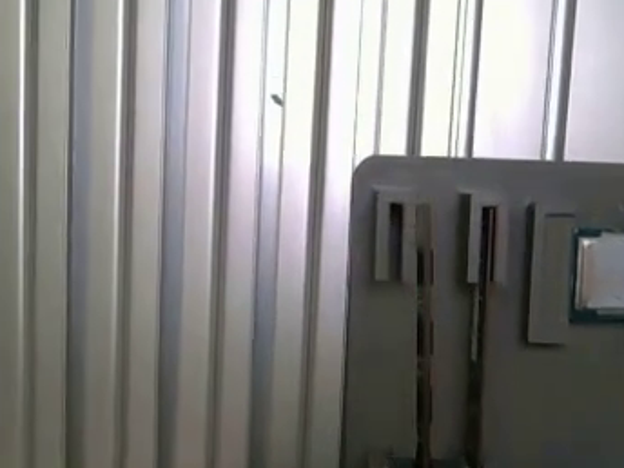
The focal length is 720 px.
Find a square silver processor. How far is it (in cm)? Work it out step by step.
Location: (615, 262)
Edges: (615, 233), (615, 312)
Apparent size = 312 - 233 = 79 px
Physical size ~ 3.2 cm
Depth = focal length * physical size / apparent size = 720 * 3.2 / 79 = 29.2 cm
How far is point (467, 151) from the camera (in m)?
0.299
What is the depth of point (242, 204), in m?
0.300
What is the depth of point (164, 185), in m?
0.298
